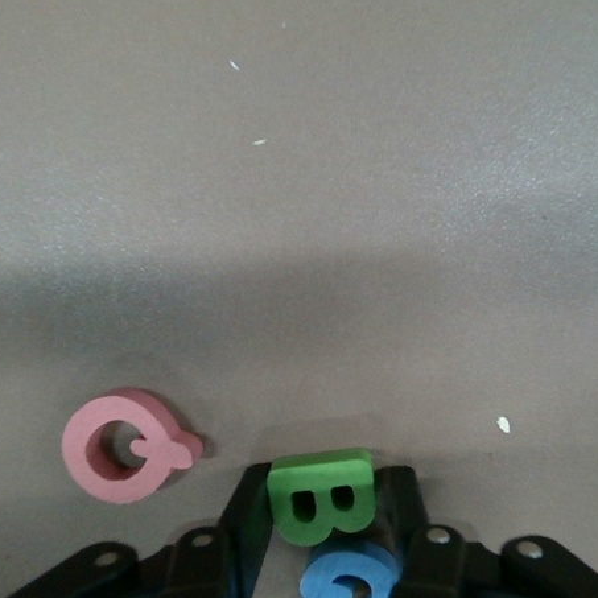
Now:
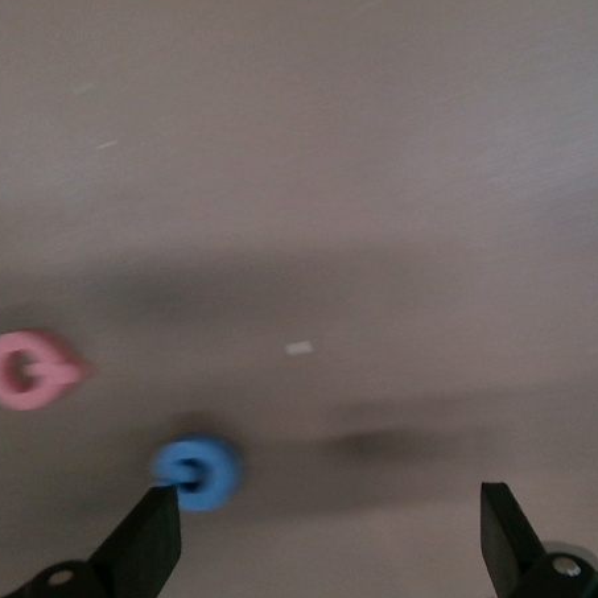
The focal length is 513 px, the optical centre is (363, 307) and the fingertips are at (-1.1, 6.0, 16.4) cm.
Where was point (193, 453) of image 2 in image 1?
[345, 569]
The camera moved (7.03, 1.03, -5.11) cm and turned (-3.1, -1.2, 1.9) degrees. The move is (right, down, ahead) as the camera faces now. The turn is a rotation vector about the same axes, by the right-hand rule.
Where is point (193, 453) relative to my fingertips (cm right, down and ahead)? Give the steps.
Match in image 1: (345, 569)
Lens distortion: small
Without the rotation = (345, 569) rotated by (3.1, 1.2, -1.9) degrees = (364, 535)
Parallax in x = 364 - 193 = 171 px
Pixels from centre = 364 - 363 = 1 px
Depth = (focal length * move right - pixels from centre * move ahead) / parallax = (513 * 7.03 - 1 * (-5.11)) / 171 = (3606.39 - (-5.11)) / 171 = 3611.5 / 171 = 21.1 cm
Right of the camera = (x - centre x) * depth / focal length = (193 - 363) * 21.1 / 513 = -7.0 cm
Down from the camera = (y - centre y) * depth / focal length = (453 - 307) * 21.1 / 513 = 6.0 cm
From the fingertips = (right, down, depth) - fingertips = (-7.0, 6.0, 21.1) - (-1.1, 6.0, 16.4) = (-5.9, 0.0, 4.7) cm
Would the fingertips close on that exact spot? no
